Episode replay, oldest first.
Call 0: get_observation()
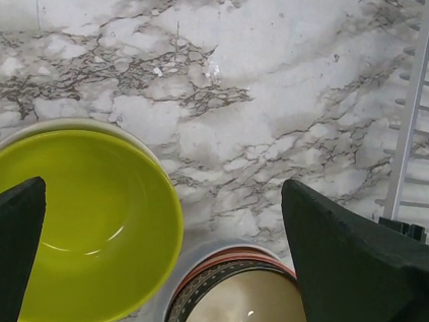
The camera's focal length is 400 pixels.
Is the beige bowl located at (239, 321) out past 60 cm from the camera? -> No
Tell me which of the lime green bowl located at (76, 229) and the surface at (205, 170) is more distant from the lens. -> The surface at (205, 170)
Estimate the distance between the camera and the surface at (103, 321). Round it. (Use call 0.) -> About 22 cm
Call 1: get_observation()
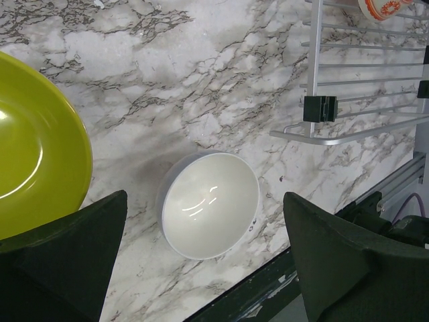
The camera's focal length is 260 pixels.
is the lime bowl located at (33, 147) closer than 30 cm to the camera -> Yes
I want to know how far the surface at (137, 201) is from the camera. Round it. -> About 29 cm
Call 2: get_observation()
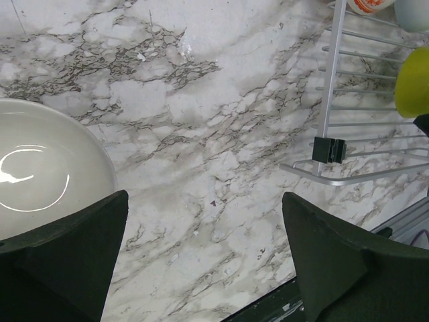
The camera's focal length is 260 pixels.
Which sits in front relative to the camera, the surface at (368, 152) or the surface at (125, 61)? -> The surface at (125, 61)
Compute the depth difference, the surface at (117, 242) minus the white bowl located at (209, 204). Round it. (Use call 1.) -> About -21 cm
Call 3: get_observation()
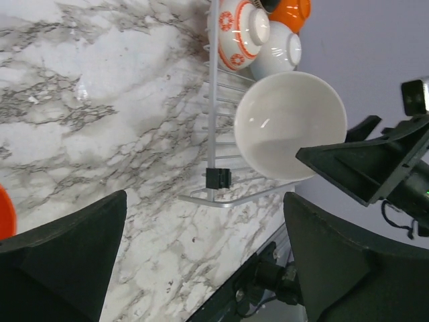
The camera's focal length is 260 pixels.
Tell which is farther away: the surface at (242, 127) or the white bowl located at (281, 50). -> The white bowl located at (281, 50)
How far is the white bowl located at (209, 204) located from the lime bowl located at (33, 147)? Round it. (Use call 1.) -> About 22 cm
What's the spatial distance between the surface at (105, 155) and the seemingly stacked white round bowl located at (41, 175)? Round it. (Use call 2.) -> About 10 cm
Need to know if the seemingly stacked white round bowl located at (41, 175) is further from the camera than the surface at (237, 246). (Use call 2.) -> No
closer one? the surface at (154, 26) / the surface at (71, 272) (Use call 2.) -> The surface at (71, 272)
